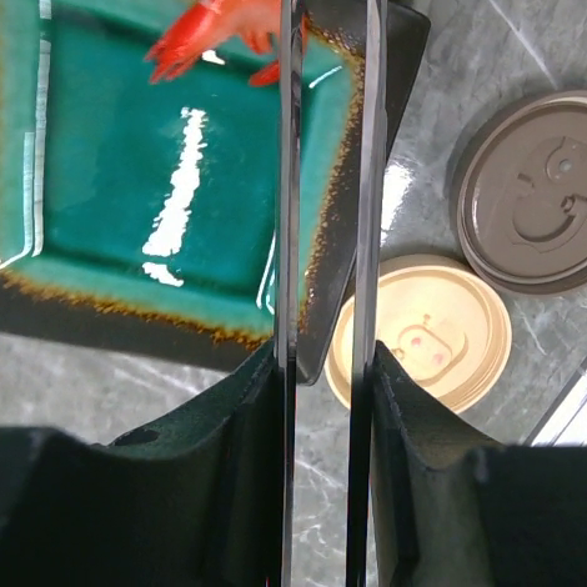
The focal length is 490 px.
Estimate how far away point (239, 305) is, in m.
0.28
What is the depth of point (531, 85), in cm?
25.6
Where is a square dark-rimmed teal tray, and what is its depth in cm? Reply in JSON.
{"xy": [113, 194], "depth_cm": 24.8}
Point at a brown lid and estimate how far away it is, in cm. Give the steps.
Position in the image: (556, 180)
Edges: (545, 97), (572, 288)
Size in the image = sqrt((572 - 545)**2 + (288 - 97)**2) = 193 px
Actual size ~ 11.4 cm
Distance from the camera = focal length * actual size / size in the image = 490 * 11.4 / 193 = 28.9 cm
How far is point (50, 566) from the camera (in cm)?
3.4
